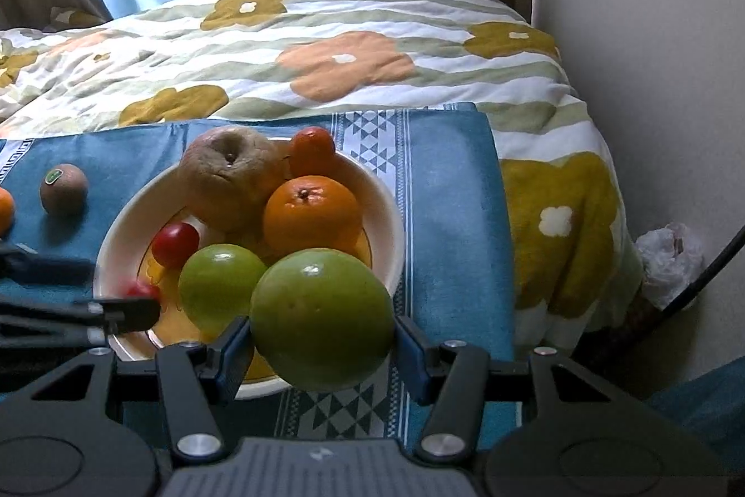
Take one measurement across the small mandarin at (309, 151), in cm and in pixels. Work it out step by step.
Real span ≈ 3.2 cm
Edges: (288, 153), (335, 150)
Span in the image = √((335 - 288)² + (153 - 150)²) = 47 px
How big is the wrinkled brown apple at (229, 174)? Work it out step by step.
Real span ≈ 7.2 cm
Edges: (205, 224), (253, 129)
Span in the image = √((253 - 205)² + (224 - 129)²) = 106 px
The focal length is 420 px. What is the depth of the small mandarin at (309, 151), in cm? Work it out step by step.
Depth = focal length · real span / span in the image = 420 · 3.2 / 47 = 28.6 cm
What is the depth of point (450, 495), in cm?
4.5
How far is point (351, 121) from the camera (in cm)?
37.5
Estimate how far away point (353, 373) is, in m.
0.119
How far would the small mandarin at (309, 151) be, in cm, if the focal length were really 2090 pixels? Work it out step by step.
Depth = focal length · real span / span in the image = 2090 · 3.2 / 47 = 142.3 cm
